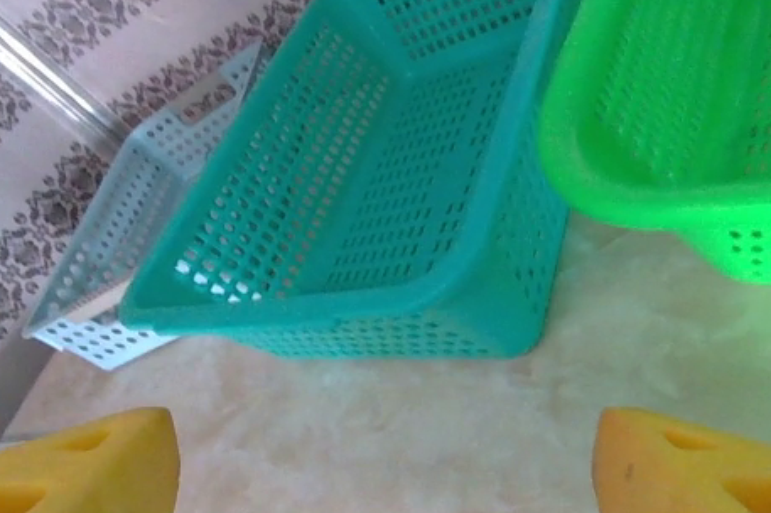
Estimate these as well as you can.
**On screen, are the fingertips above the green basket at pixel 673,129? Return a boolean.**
False

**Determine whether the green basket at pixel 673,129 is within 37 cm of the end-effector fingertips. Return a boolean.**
True

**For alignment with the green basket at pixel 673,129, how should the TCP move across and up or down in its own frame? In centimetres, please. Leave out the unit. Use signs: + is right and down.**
[13.6, 3.6]

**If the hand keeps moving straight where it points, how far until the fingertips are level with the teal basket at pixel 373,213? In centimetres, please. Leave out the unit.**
35.9

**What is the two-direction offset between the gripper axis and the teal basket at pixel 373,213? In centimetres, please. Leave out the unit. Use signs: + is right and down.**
[-0.6, 15.2]

